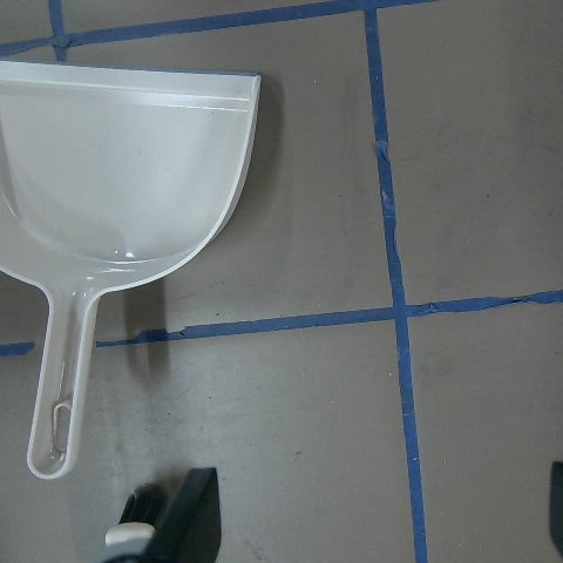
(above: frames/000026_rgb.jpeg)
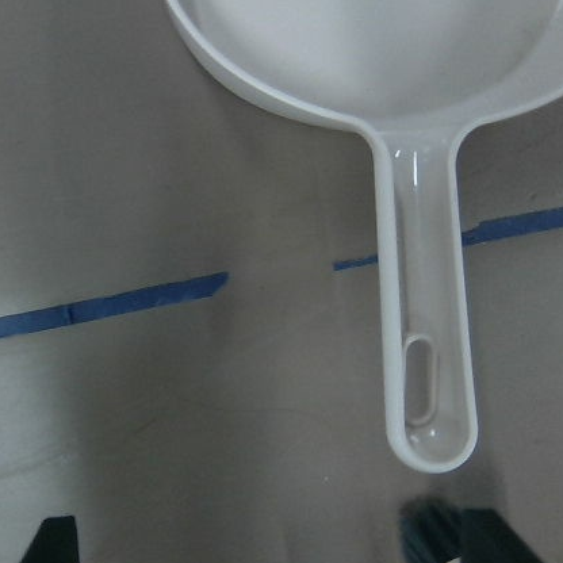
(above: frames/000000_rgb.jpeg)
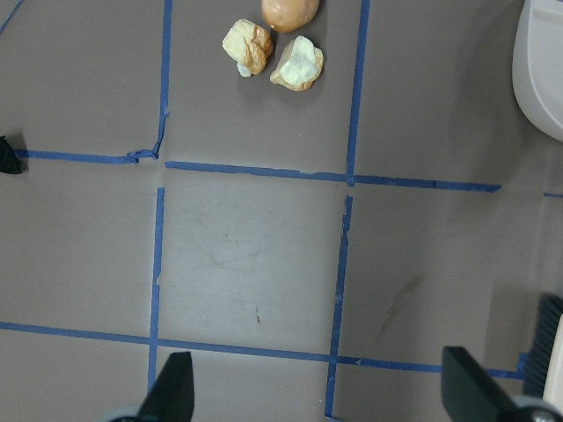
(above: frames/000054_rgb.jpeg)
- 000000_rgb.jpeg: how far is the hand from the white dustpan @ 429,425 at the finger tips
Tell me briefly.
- Straight-line range from the fingertips to the white dustpan @ 429,425: 0.10m.
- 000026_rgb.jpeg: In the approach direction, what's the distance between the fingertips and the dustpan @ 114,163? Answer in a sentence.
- The dustpan @ 114,163 lies ahead of the gripper tips, along the gripper axis, by 0.28m.
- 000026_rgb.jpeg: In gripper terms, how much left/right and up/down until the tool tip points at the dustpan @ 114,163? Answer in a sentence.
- The alignment correction needed for the dustpan @ 114,163 in the gripper frame is 0.19m left and 0.12m up.
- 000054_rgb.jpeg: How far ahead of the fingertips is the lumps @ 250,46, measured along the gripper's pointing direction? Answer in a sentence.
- Measured along the approach axis, the fingertips are short of the lumps @ 250,46 by 0.33m.
